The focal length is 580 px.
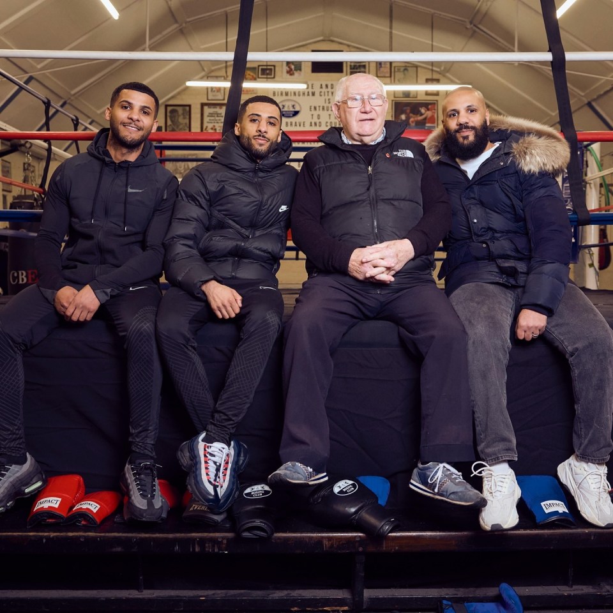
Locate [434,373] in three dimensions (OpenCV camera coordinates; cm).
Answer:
(38, 20, 173)

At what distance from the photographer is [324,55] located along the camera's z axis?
246cm

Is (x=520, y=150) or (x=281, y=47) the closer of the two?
(x=520, y=150)

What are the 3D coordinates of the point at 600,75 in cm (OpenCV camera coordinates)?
(422, -332, 834)

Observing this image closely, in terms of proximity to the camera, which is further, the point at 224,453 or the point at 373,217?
the point at 373,217

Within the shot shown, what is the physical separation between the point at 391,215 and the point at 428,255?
0.19 m

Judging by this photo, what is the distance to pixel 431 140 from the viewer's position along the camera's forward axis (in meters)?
2.32

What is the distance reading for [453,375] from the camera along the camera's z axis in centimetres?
171

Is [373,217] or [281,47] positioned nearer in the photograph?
[373,217]

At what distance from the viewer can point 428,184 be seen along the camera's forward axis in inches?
84.1

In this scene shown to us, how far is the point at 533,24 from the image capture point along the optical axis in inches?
317

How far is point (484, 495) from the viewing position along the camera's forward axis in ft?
5.40

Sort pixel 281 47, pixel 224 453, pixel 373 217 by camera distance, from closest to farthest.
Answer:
pixel 224 453, pixel 373 217, pixel 281 47

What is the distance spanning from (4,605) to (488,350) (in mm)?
1591

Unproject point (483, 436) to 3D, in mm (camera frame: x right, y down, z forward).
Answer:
(524, 384, 1715)

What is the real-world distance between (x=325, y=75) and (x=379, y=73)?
3.32 ft

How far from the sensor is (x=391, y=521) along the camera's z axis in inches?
63.7

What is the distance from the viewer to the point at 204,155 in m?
10.3

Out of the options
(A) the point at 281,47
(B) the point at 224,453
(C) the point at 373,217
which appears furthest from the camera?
(A) the point at 281,47

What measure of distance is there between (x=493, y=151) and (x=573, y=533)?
1.33m

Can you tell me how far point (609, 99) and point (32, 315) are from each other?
30.3ft

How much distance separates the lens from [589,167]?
15.9 ft

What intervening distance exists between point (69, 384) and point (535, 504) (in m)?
1.53
